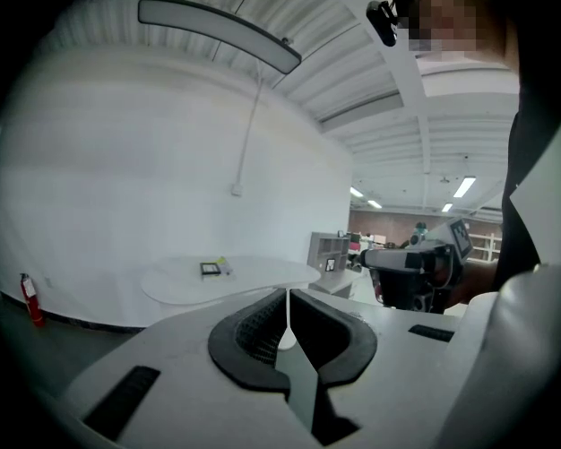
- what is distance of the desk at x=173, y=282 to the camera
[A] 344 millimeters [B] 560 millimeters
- [B]
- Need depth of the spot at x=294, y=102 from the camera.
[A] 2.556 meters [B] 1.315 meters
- [B]
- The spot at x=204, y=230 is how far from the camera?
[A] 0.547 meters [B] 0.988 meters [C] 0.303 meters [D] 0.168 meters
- [B]
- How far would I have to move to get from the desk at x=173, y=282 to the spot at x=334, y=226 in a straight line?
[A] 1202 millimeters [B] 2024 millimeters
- [B]
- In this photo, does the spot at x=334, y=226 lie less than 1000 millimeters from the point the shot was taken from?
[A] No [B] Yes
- [A]
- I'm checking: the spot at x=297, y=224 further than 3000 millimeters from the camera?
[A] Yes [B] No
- [B]
